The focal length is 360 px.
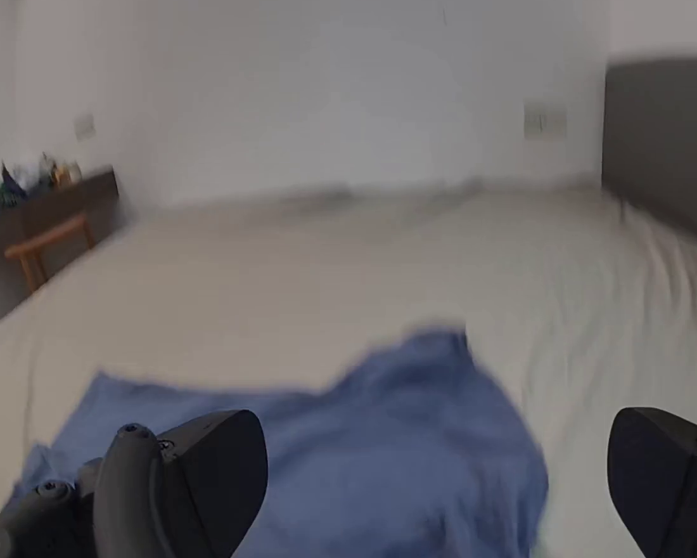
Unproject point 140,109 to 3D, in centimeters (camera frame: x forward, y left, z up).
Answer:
(139.5, 100.4, 72.3)

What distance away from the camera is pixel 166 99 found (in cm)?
135.5

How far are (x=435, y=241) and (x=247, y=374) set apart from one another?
1.869 ft

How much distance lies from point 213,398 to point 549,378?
0.48 meters

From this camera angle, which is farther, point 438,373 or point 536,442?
point 438,373

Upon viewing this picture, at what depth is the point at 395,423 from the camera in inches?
16.24

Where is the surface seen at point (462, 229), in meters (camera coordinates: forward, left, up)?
(0.940, -0.309, 0.136)

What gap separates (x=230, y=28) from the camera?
117.7 cm

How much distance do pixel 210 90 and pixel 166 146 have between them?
33.8 centimetres

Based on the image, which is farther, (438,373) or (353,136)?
(353,136)

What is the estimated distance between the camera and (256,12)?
1.13m

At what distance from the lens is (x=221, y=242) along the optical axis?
3.591 ft

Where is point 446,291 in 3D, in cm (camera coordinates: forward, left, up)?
(67.4, -18.7, -2.5)

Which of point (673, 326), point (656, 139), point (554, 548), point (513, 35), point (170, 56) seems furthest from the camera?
point (170, 56)

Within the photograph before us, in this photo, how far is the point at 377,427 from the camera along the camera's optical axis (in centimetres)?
41.5

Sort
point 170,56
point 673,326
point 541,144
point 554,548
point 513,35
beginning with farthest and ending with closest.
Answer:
point 170,56 > point 541,144 > point 513,35 > point 673,326 > point 554,548

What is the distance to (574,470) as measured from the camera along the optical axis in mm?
301

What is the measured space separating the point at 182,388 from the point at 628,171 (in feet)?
4.51

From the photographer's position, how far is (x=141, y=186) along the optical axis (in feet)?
5.16

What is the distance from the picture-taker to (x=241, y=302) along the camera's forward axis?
74.9 centimetres

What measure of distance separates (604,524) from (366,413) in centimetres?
30.1

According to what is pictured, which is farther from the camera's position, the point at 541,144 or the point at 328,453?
the point at 541,144

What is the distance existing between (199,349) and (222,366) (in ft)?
0.25
